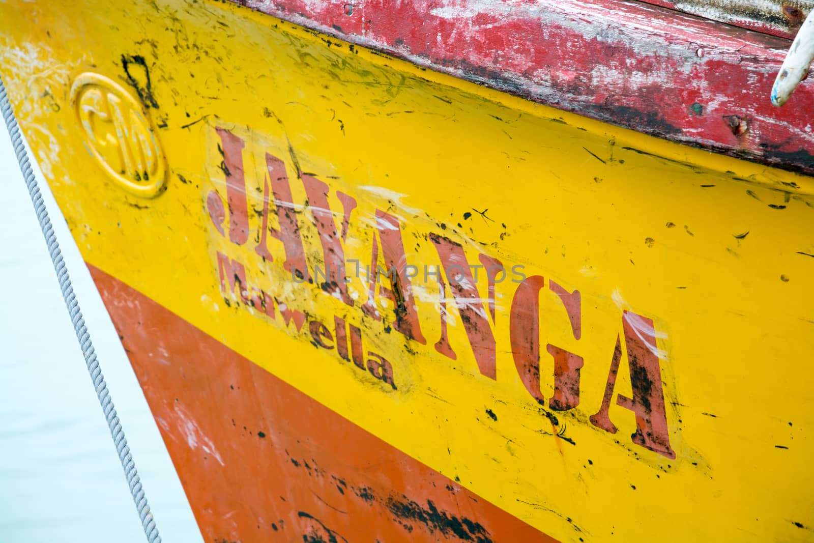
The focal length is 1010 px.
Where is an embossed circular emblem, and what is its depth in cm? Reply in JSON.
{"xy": [120, 135], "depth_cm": 120.6}
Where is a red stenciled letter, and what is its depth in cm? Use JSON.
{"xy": [641, 388], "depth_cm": 89.1}
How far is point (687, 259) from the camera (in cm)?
83.6
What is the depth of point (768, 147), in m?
0.756
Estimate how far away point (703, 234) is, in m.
0.823
